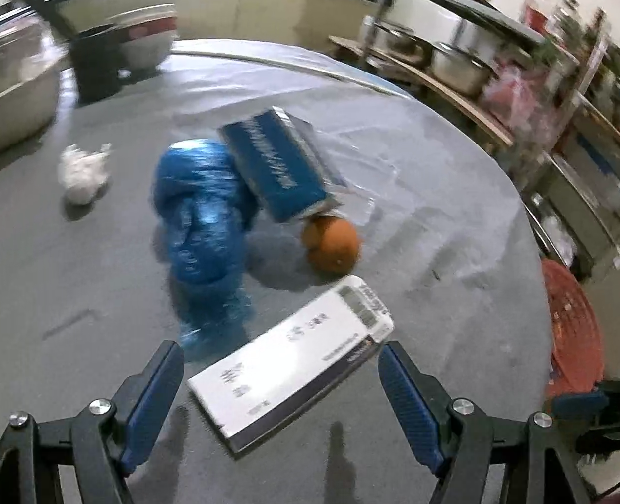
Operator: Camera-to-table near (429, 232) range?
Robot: 273 millimeters
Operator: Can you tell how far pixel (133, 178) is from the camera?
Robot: 230 millimeters
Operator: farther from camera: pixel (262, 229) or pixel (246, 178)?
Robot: pixel (262, 229)
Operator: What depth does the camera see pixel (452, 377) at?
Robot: 188 millimeters
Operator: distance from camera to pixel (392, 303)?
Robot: 214 millimeters
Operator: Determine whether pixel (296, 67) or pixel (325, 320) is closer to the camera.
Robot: pixel (325, 320)
